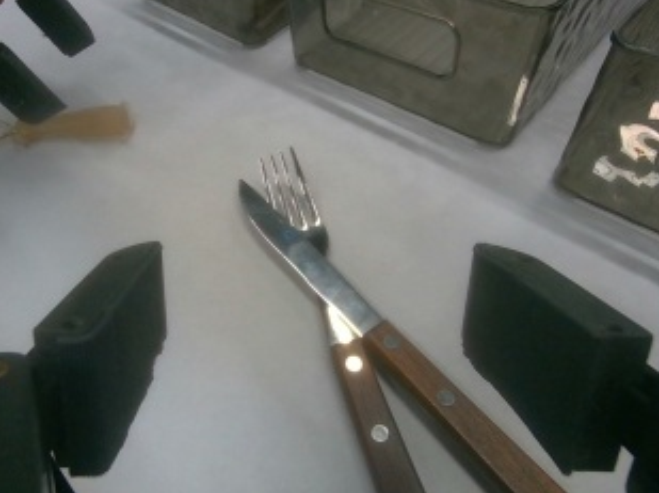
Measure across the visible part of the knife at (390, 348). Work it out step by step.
True size ≈ 1.3 cm
Opposite edges: (378, 360), (403, 336)
Size in pixels = √((403 − 378)² + (360 − 336)²) = 35 px
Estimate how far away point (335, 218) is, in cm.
23.3
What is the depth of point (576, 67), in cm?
26.9
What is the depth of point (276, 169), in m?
0.258
